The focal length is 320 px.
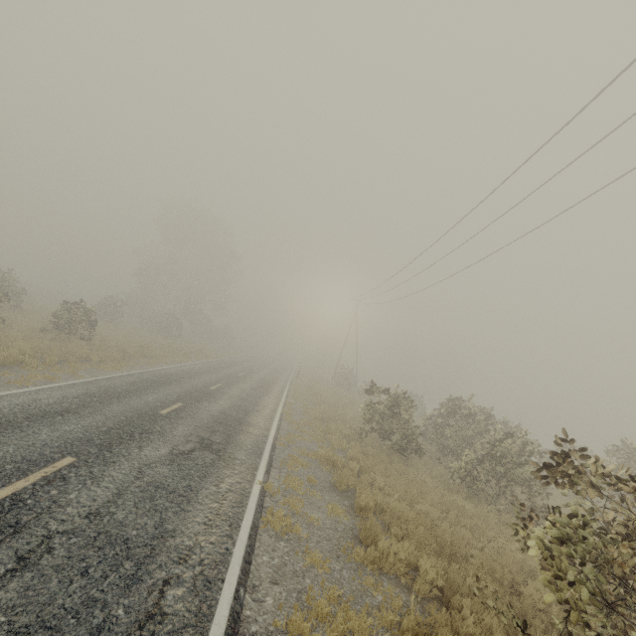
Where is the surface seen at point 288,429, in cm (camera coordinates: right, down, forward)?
(-128, 489, 1391)

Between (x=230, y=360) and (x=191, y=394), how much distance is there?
741 inches

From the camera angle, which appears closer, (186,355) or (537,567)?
(537,567)

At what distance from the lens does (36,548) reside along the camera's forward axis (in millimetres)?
4020

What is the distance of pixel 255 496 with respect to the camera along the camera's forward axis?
714cm

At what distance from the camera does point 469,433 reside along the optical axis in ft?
47.2

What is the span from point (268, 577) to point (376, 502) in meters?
4.19

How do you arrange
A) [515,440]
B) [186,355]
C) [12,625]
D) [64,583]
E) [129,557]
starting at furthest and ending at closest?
[186,355]
[515,440]
[129,557]
[64,583]
[12,625]

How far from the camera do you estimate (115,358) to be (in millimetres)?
17094

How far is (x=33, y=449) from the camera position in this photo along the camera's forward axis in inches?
242

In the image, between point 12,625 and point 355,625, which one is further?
point 355,625

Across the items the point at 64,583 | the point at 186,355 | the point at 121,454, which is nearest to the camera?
the point at 64,583

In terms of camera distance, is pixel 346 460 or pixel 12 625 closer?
pixel 12 625

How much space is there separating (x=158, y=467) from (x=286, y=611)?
12.9 ft

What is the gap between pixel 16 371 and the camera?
11.1m

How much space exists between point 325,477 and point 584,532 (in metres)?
6.81

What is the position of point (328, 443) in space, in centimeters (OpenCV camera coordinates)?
(45, 540, 1366)

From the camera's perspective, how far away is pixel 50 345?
15266 mm

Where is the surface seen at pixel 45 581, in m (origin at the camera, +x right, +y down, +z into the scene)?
(-3.12, 3.01, 3.63)
